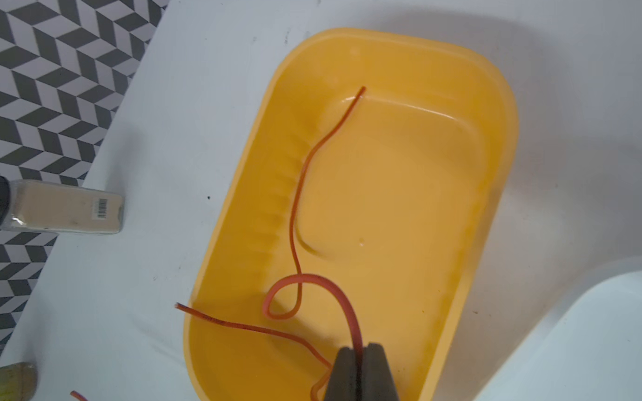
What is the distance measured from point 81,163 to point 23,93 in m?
0.10

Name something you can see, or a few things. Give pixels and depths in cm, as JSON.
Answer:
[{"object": "yellow tub", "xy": [246, 236], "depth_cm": 24.5}]

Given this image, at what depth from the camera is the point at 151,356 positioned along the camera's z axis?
1.069ft

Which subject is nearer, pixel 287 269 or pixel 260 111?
pixel 260 111

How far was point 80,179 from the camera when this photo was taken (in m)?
0.45

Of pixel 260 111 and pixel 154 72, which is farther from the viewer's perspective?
pixel 154 72

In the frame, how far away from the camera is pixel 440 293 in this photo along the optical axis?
0.21 metres

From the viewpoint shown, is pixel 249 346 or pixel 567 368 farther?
pixel 249 346

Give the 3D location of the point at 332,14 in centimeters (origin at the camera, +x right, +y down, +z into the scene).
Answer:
(1.3, -17.2, 29.7)

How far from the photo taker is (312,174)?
266 mm

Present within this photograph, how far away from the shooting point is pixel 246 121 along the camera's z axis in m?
0.33

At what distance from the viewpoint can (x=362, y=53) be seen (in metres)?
0.22

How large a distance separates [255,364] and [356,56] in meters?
0.23

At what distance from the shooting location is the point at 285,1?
0.33 meters

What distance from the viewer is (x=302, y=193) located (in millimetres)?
269

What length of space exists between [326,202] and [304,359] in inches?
4.56

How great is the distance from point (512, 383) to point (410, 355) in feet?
0.20

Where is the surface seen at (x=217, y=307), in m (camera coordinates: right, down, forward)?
(-0.076, 0.074, 0.241)
